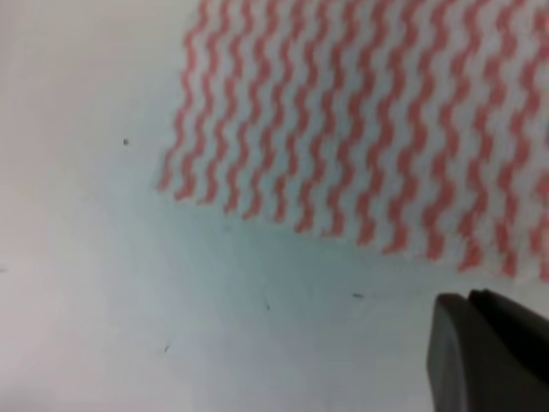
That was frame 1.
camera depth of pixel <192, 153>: 11.1 inches
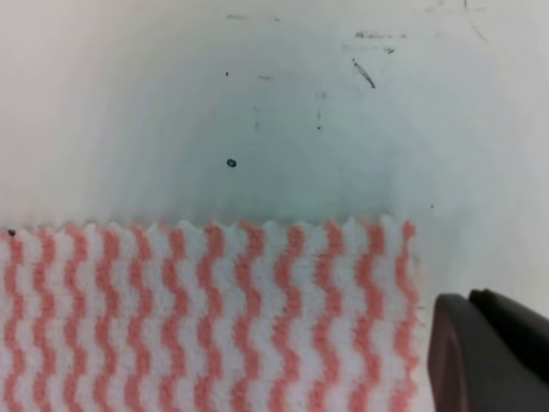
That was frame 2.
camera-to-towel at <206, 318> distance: 7.7 inches
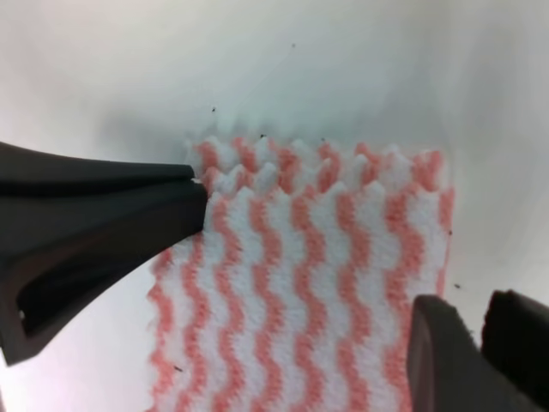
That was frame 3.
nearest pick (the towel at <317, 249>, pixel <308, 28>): the towel at <317, 249>
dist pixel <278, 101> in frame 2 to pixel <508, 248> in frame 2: 3.9 inches
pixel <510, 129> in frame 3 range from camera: 5.9 inches
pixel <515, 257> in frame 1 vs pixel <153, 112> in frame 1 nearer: pixel <515, 257> in frame 1
